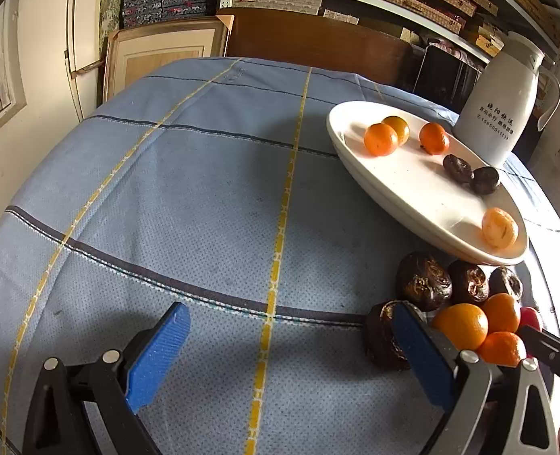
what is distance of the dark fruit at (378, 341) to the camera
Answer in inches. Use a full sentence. The dark fruit at (378, 341) has a depth from the camera of 4.3 in.
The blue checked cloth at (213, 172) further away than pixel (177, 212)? yes
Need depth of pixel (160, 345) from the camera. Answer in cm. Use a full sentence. Looking through the camera, pixel (160, 345) is about 7.9 cm away.
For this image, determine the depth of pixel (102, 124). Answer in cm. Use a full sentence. The distance from the camera to pixel (102, 124) is 23.0 cm.
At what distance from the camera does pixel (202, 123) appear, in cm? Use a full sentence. The camera is separated from pixel (202, 123) by 24.7 cm.
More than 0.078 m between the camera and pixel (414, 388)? yes
